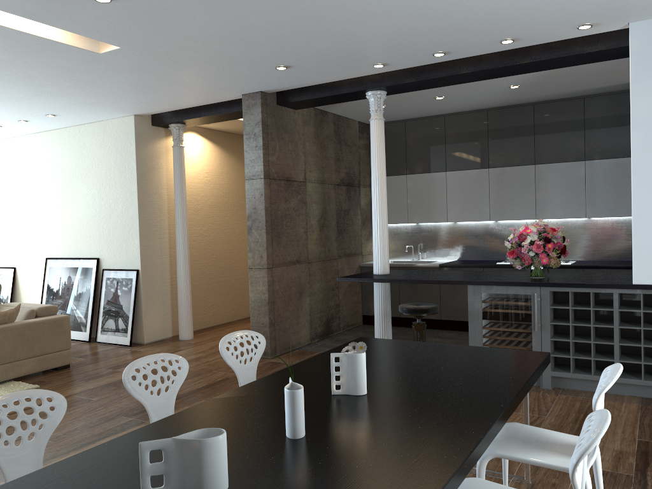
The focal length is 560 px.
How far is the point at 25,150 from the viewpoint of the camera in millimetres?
8541

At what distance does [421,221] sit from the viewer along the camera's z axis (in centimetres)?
820

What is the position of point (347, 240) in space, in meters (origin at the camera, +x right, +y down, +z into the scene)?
(0.30, -0.06, 7.95)

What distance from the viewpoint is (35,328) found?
5.89 meters

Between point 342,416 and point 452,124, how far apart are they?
6386mm

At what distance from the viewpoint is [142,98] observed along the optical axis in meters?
6.43

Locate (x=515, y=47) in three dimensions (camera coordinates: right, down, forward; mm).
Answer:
(1668, -1735, 4971)

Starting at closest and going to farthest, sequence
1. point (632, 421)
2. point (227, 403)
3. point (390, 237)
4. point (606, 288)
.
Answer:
point (227, 403) < point (632, 421) < point (606, 288) < point (390, 237)

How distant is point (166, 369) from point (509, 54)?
466cm

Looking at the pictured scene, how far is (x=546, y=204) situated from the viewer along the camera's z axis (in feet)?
24.0

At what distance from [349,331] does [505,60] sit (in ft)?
13.6

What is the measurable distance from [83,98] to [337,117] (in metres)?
3.21

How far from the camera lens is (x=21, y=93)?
601 centimetres

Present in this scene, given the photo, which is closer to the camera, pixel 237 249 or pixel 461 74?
pixel 461 74

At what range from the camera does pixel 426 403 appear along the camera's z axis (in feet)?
7.74

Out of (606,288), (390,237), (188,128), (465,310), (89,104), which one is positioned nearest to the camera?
(606,288)

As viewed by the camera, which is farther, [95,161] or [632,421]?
[95,161]

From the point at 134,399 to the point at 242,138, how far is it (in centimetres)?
523

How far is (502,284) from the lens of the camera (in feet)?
16.5

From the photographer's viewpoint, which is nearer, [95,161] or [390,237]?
[95,161]

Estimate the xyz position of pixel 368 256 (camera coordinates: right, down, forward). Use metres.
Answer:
(0.64, 0.19, 8.52)

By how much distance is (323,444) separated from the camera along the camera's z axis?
1951 mm

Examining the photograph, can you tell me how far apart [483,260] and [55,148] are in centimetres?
640
